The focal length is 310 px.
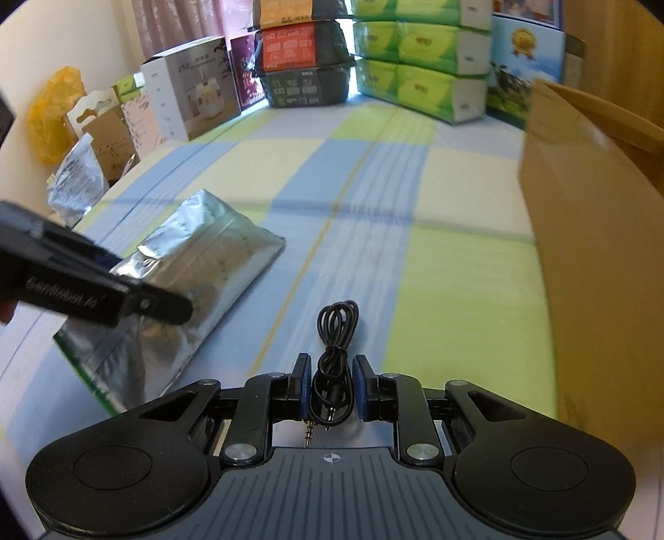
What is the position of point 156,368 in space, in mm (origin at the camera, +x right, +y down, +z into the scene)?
(-106, 49, 164)

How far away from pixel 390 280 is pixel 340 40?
49.5cm

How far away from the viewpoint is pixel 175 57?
377 mm

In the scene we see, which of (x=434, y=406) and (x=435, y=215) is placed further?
(x=435, y=215)

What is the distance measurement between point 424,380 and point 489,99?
1.730 feet

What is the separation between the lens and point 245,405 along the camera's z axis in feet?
0.247

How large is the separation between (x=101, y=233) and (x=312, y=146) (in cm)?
31.5

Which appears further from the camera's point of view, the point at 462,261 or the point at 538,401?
the point at 462,261

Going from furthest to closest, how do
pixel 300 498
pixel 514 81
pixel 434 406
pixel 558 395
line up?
pixel 514 81, pixel 558 395, pixel 434 406, pixel 300 498

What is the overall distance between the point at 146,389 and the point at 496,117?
0.626 metres

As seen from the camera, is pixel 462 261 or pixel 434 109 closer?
pixel 462 261

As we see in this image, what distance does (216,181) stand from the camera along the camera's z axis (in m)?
0.369

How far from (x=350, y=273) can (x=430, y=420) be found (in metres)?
0.174

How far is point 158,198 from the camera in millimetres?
365

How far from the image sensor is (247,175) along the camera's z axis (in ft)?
1.202

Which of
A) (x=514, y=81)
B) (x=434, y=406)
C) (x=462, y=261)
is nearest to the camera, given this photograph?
(x=434, y=406)

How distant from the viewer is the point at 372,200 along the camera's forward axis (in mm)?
298

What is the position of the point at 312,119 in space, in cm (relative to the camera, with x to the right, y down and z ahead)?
(-3.1, -28.8, 48.1)

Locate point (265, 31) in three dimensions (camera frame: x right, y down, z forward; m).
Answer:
(-0.120, -0.472, 0.422)

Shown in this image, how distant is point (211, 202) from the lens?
214 mm

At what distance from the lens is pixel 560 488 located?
3.7 cm

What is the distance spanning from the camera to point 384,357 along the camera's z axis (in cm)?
18.6

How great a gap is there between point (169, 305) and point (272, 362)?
73 mm
